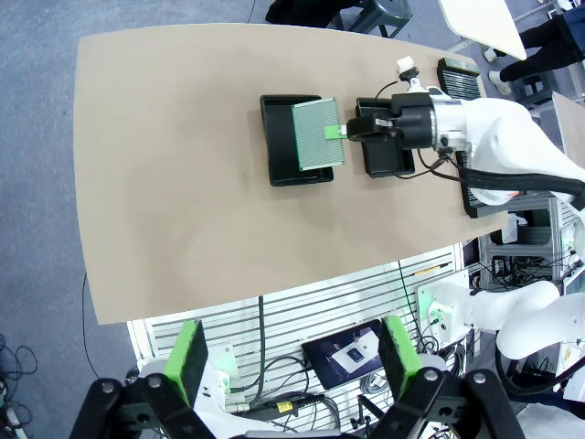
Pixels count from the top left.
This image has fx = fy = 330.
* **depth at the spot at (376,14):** 1.382 m
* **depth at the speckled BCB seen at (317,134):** 0.553 m
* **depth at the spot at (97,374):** 1.237 m
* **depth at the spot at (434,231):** 0.823 m
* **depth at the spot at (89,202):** 0.534 m
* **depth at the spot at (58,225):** 1.193 m
